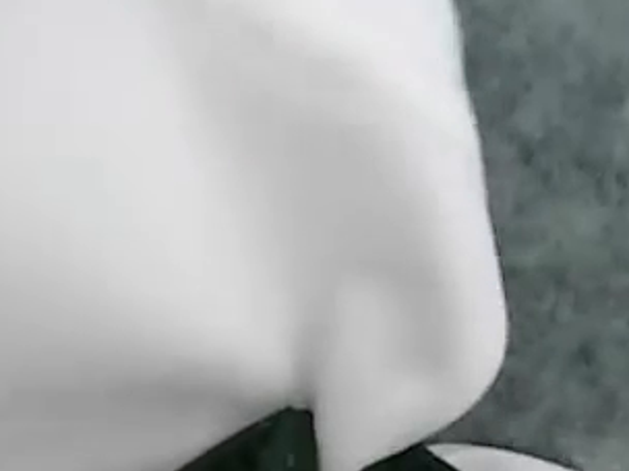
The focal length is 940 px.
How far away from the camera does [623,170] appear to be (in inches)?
4.84

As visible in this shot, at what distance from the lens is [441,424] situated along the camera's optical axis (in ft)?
0.398

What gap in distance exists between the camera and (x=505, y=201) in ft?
0.405

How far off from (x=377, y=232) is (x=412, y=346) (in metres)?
0.016

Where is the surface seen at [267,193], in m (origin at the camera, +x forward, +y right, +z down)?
(0.121, -0.006, -0.005)

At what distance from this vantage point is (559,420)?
129mm

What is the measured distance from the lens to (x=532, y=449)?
129 millimetres

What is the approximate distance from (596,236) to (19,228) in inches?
2.96

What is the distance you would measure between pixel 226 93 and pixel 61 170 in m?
0.023

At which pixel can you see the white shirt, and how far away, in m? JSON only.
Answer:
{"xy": [61, 143], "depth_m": 0.120}

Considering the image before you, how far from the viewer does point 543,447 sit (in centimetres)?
13.0

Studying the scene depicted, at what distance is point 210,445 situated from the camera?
13.3cm

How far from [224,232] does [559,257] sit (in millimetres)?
45

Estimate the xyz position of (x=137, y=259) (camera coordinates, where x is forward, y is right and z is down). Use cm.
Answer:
(12.3, -2.3, 0.3)

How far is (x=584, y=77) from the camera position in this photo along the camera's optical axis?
12.1 cm
